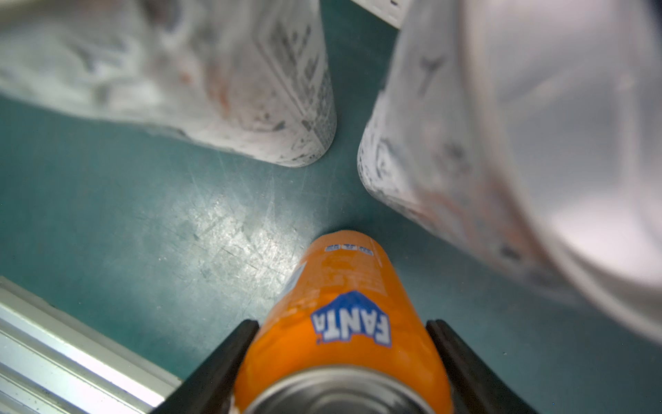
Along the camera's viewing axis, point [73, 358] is 6.8 in out.
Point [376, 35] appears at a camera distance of 6.2 in.
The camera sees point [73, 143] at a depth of 6.6 in.
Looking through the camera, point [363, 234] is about 6.2 in away.
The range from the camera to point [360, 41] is 6.3 in.
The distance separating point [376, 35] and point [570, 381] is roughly 10.8 in.
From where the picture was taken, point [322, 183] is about 6.5 in away.
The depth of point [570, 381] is 6.8 in.
